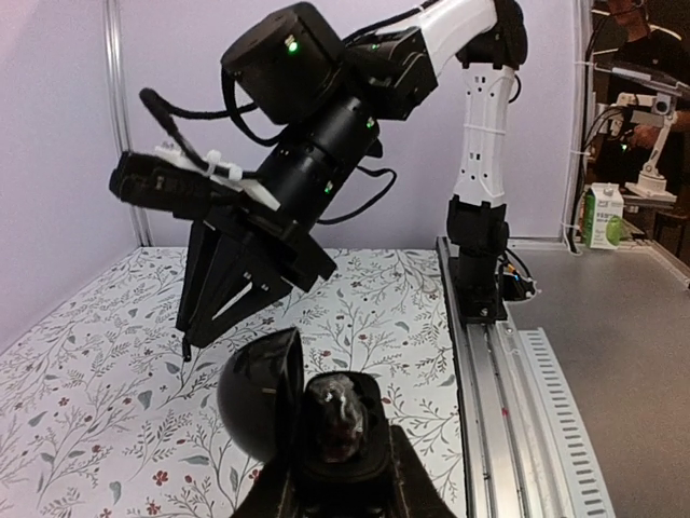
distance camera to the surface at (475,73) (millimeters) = 418
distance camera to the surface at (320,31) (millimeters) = 210
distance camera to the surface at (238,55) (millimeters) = 195
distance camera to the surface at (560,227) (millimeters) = 704
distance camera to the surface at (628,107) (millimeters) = 551
